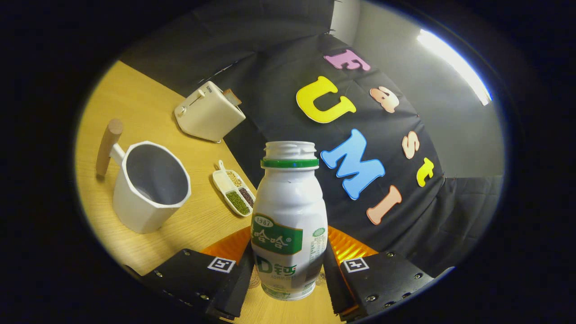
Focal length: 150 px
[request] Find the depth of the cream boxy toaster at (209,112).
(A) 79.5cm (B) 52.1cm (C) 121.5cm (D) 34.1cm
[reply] D
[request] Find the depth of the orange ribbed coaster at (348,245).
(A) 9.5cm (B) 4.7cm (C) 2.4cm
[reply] A
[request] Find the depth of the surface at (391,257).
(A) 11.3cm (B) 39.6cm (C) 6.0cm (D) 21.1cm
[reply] C
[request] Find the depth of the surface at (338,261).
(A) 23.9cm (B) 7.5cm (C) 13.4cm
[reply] B
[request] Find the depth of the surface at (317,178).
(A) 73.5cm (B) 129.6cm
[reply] A
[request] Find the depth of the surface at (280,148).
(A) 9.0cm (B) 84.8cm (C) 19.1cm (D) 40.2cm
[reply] A
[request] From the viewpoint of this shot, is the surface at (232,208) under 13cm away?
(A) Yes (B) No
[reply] B
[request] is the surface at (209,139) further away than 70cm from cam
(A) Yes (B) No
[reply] B
